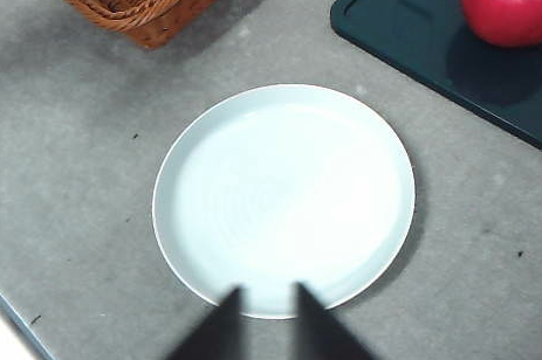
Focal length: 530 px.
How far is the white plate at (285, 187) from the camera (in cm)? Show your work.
Real size ≈ 18.3 cm
Edge pixels: (156, 231), (411, 169)
Apparent size = √((411 − 156)² + (231 − 169)²) = 262 px
Distance = focal length × real size / apparent size = 530 × 18.3 / 262 = 37.0 cm
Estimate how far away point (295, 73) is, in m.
0.444
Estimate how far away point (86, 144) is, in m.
0.440
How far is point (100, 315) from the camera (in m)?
0.363
